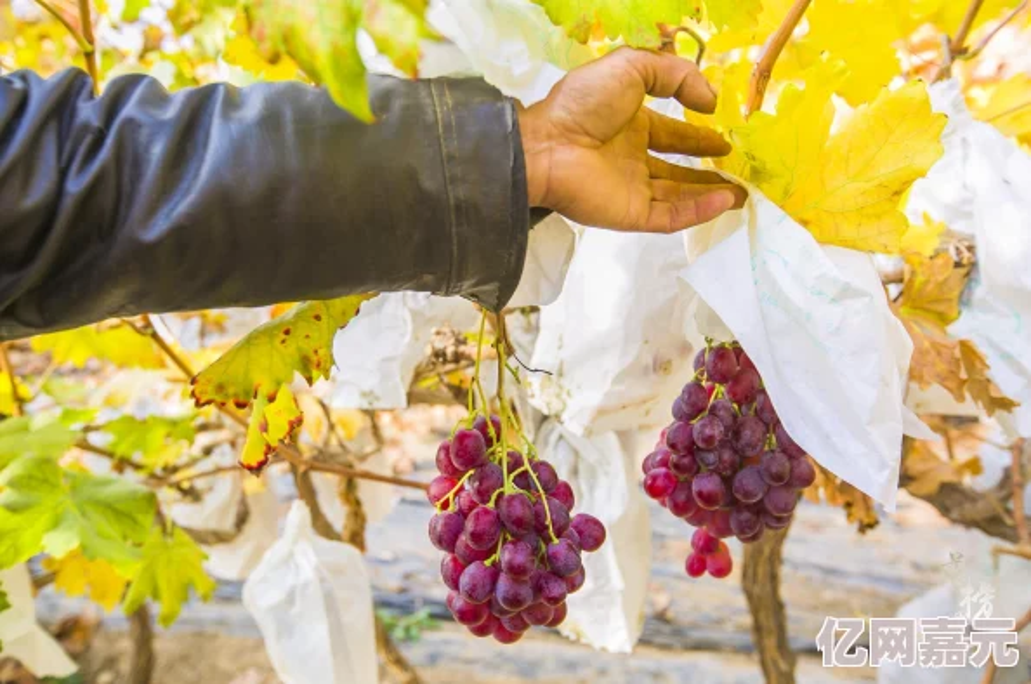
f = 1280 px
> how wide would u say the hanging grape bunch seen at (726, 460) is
Close to 13.7 cm.
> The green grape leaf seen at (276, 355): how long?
It comes to about 16.8 cm.
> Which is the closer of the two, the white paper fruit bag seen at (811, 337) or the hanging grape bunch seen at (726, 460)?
The white paper fruit bag sits closer.
